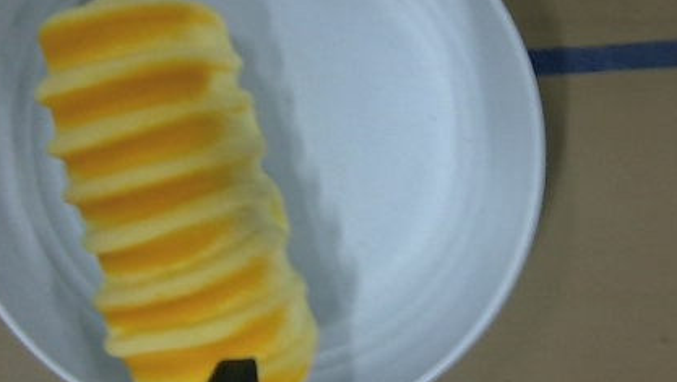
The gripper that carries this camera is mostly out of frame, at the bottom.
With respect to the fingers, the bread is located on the left.
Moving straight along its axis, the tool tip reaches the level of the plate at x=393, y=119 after 11.7 cm.
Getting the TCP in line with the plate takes 2.4 cm to the left and 3.8 cm up.
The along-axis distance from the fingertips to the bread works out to 7.1 cm.
